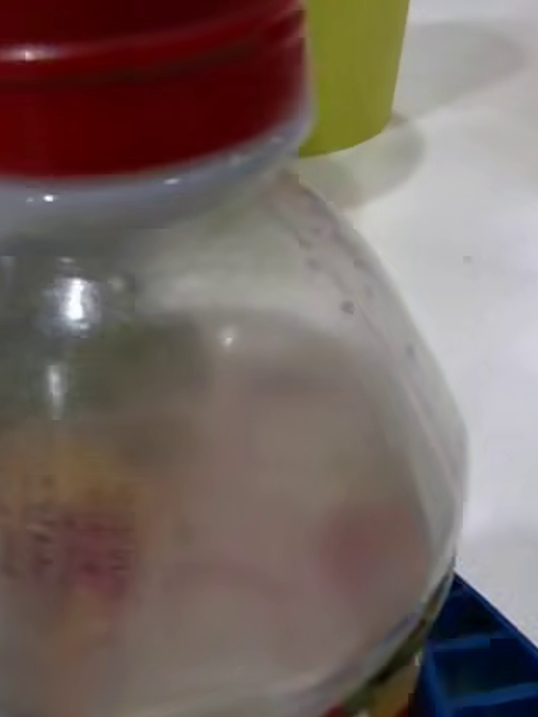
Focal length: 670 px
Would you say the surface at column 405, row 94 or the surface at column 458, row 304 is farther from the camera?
the surface at column 405, row 94
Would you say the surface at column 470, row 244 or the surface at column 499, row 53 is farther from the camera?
the surface at column 499, row 53
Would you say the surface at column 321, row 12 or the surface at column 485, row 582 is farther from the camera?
the surface at column 321, row 12
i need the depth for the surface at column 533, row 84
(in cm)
54.8 centimeters
